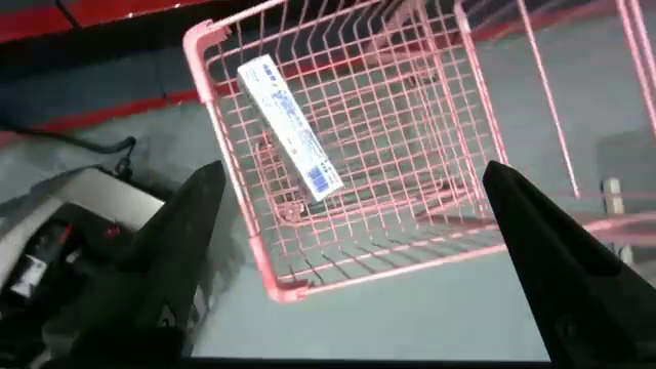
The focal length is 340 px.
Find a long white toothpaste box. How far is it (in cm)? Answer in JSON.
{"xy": [260, 81], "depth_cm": 42.5}
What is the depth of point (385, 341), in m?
1.156
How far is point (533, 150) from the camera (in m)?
1.187
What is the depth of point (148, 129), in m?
1.065
